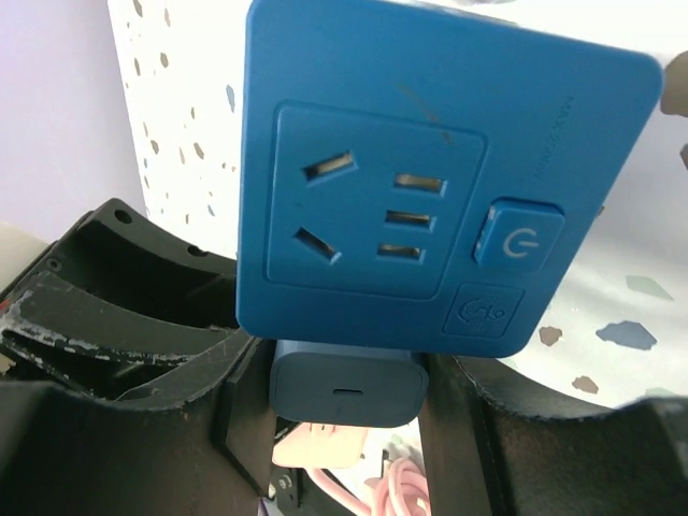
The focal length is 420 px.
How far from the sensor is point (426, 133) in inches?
2.56

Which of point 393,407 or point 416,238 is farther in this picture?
point 393,407

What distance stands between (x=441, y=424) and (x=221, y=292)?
11.6cm

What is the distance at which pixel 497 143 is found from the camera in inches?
2.59

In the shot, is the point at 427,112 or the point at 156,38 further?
the point at 156,38

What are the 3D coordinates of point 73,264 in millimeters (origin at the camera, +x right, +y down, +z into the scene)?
(-105, 0, 158)

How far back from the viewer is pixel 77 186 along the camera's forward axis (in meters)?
0.532

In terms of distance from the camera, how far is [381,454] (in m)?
0.306

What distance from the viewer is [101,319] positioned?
0.134m

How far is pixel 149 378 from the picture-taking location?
0.449 feet

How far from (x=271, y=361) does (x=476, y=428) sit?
0.060 meters

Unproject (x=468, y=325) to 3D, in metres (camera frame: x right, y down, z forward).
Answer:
(0.023, 0.012, 0.085)

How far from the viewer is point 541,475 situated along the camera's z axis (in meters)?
0.054

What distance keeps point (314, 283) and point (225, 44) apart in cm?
29.2

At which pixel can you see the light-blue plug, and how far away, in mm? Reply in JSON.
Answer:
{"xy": [344, 391], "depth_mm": 105}

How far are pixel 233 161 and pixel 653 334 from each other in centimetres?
30.3

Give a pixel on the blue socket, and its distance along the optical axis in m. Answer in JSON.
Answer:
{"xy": [430, 182], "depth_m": 0.070}

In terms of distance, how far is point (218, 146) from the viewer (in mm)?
357
